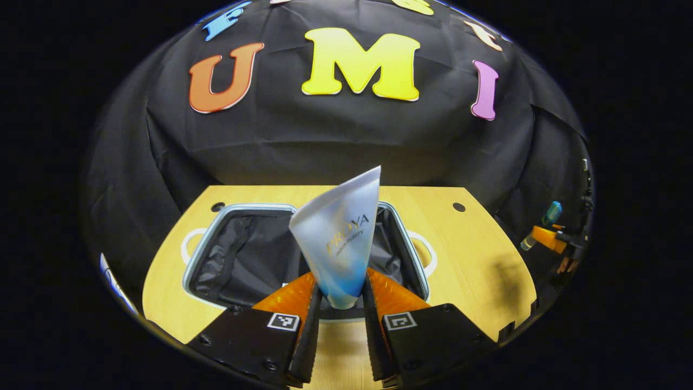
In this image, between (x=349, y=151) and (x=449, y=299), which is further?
(x=349, y=151)

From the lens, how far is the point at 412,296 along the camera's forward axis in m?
0.088

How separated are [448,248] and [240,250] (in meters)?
0.497

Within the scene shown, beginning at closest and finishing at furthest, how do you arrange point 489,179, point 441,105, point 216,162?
point 441,105 < point 216,162 < point 489,179

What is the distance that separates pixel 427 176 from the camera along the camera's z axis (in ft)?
1.981

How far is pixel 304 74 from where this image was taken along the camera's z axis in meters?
0.354

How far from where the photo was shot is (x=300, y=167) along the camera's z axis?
549 millimetres

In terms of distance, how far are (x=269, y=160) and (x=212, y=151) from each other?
9.39 inches

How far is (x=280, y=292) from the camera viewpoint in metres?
0.096

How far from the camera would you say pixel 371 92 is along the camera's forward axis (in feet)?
1.318

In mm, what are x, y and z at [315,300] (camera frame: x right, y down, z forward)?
(-19, 75, 91)

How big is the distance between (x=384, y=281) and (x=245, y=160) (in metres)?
0.582

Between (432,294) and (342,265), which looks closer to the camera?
(342,265)

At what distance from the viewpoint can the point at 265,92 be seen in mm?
375

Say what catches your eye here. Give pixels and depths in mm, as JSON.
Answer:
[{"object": "open suitcase", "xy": [243, 254], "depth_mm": 293}, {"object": "pale blue-white tube", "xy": [340, 239], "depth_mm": 82}, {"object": "wooden table", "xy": [465, 254], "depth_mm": 350}]

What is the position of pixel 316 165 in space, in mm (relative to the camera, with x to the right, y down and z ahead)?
(-95, -118, 549)

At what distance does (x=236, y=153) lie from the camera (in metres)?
0.483

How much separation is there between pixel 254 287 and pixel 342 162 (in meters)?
0.467
